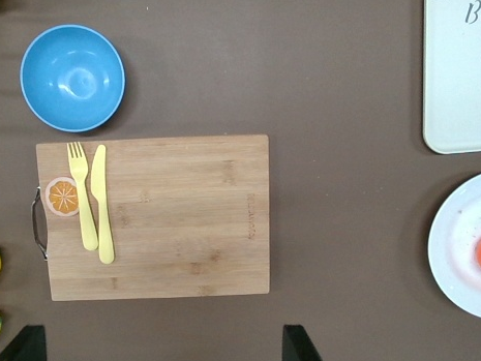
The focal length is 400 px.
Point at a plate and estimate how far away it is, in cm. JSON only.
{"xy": [466, 240], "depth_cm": 60.2}
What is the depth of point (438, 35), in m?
0.559
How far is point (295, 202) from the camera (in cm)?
59.5
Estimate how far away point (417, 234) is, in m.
0.604
